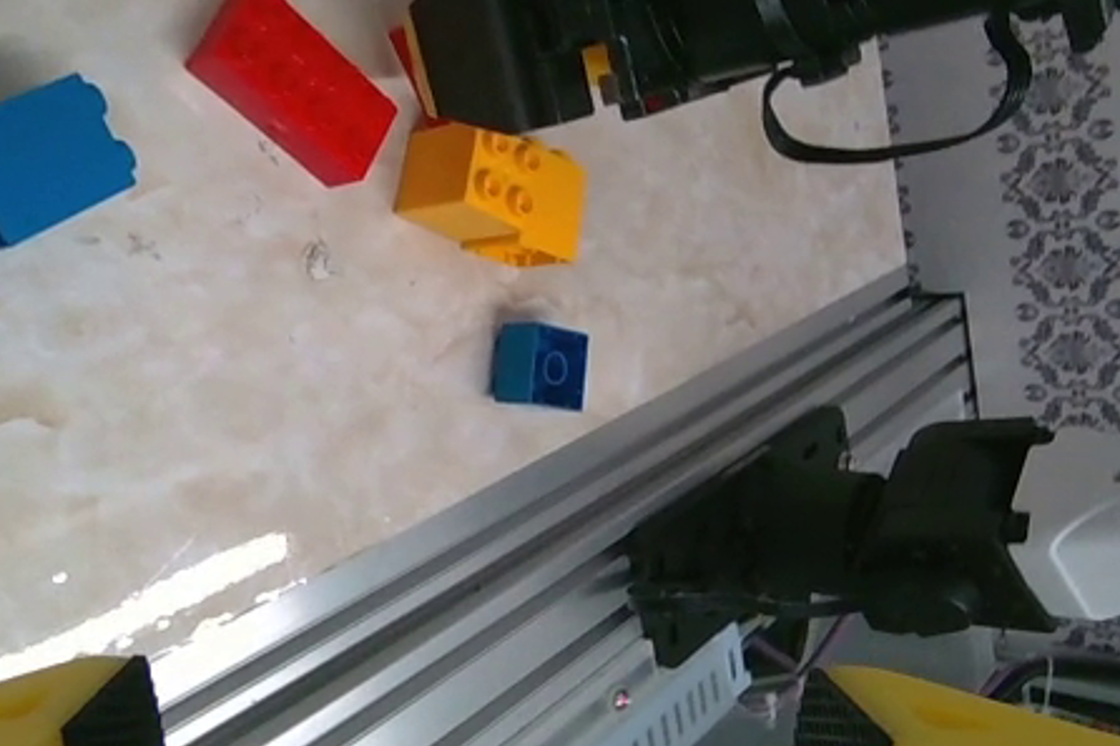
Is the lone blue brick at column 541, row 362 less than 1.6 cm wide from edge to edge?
No
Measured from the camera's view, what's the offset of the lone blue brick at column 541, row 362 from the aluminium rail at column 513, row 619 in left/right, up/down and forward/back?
Right: 1 cm, up: 10 cm and back: 2 cm
